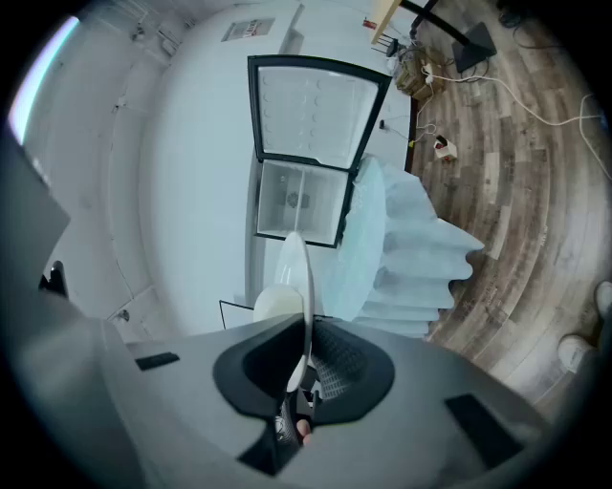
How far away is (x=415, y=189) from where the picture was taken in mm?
374

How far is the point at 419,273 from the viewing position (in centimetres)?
37.9

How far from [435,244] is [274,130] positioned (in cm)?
69.7

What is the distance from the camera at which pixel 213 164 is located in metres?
1.037

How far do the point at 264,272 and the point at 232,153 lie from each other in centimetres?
112.4

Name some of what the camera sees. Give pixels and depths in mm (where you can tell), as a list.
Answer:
- fridge [297,203]: 873 mm
- plate [297,282]

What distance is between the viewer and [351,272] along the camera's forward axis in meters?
0.556

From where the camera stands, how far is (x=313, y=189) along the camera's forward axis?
850mm

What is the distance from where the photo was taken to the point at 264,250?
51.50 inches

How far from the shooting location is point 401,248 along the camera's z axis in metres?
0.367

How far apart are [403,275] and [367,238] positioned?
0.163 m

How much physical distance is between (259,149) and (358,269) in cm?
63.2

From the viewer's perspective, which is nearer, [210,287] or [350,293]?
[350,293]

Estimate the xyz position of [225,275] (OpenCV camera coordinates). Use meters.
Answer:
(-0.829, 0.348, 1.335)

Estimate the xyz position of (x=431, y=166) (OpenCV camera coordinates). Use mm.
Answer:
(994, -596, 860)

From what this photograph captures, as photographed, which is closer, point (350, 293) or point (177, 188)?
point (350, 293)

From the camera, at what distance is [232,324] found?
1355mm

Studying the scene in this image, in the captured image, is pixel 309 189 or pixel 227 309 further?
pixel 227 309
